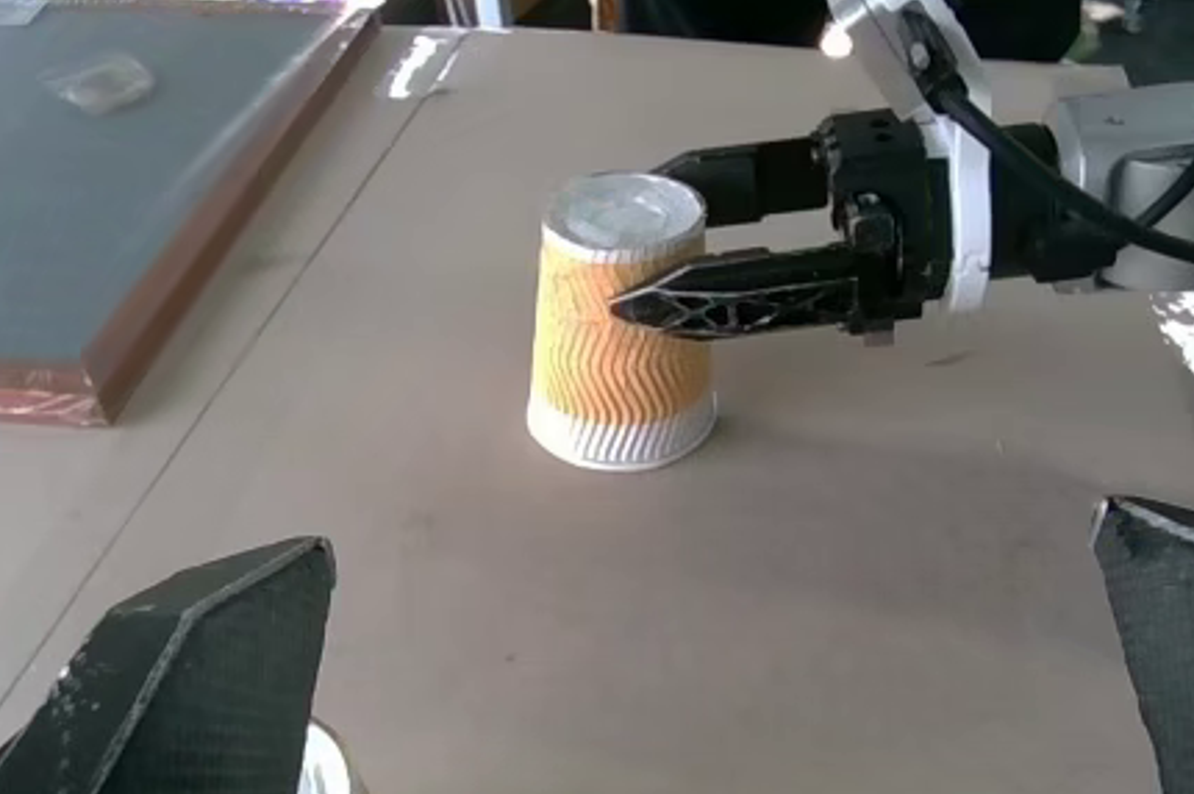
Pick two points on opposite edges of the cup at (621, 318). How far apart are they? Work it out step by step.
True size: about 10.4 cm
Endpoints: (621, 173), (621, 470)
Size in pixels = 470 - 173 = 297 px
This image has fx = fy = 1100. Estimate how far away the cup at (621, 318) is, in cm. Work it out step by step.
Depth = focal length * true size / size in pixels = 1100 * 10.4 / 297 = 38.5 cm
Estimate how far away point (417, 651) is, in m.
0.343
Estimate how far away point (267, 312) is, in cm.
47.5
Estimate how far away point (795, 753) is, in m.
0.314
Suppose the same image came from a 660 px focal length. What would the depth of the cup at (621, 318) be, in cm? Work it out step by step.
Depth = focal length * true size / size in pixels = 660 * 10.4 / 297 = 23.1 cm
